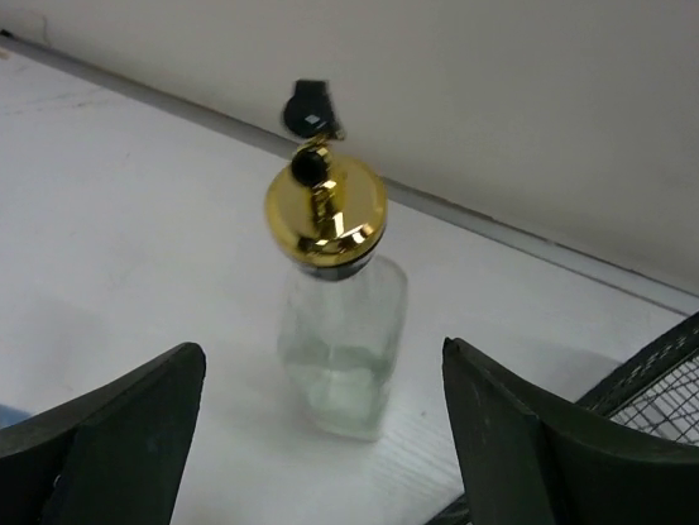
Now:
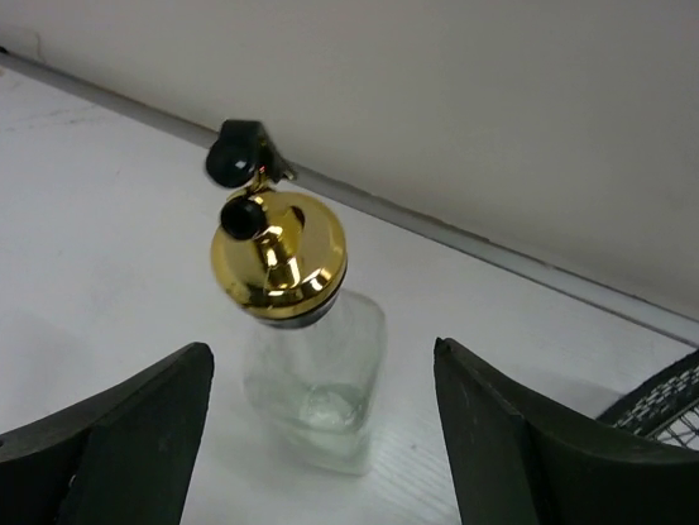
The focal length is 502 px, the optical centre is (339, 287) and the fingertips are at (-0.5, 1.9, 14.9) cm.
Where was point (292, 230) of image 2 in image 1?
[340, 187]
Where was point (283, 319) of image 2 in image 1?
[326, 268]
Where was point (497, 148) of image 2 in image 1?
[502, 129]
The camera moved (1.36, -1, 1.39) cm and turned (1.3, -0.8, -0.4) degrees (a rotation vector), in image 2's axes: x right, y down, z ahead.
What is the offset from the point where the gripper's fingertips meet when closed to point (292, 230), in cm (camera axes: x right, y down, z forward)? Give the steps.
In image 1: (340, 187)
Lens distortion: small
Without the rotation = (340, 187) rotated by (-1.3, 0.8, 0.4) degrees = (348, 199)
Shift in x = 348 - 292 = 56 px
Pixels from centre = 348 - 339 = 9 px
Depth = (focal length * move right - pixels from centre * move ahead) / shift = (502 * 1.36 - 9 * 1.39) / 56 = (682.72 - 12.51) / 56 = 670.21 / 56 = 12.0 cm
Right of the camera = (x - centre x) * depth / focal length = (292 - 339) * 12.0 / 502 = -1.1 cm
Down from the camera = (y - centre y) * depth / focal length = (230 - 287) * 12.0 / 502 = -1.4 cm
Offset = (right, down, depth) - fingertips = (-1.1, -1.4, 12.0) - (-0.5, 1.9, 14.9) = (-0.6, -3.3, -2.9) cm
Would closing now pinch that exact spot? no
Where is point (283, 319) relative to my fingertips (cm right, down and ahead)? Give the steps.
In image 1: (326, 268)
Lens distortion: small
Without the rotation = (326, 268) rotated by (-1.3, 0.8, 0.4) degrees = (333, 279)
Shift in x = 333 - 283 = 50 px
Pixels from centre = 333 - 339 = -6 px
Depth = (focal length * move right - pixels from centre * move ahead) / shift = (502 * 1.36 - (-6) * 1.39) / 50 = (682.72 - (-8.34)) / 50 = 691.06 / 50 = 13.8 cm
Right of the camera = (x - centre x) * depth / focal length = (283 - 339) * 13.8 / 502 = -1.5 cm
Down from the camera = (y - centre y) * depth / focal length = (319 - 287) * 13.8 / 502 = 0.9 cm
Offset = (right, down, depth) - fingertips = (-1.5, 0.9, 13.8) - (-0.5, 1.9, 14.9) = (-1.0, -1.0, -1.1) cm
Would closing now pinch that exact spot? maybe
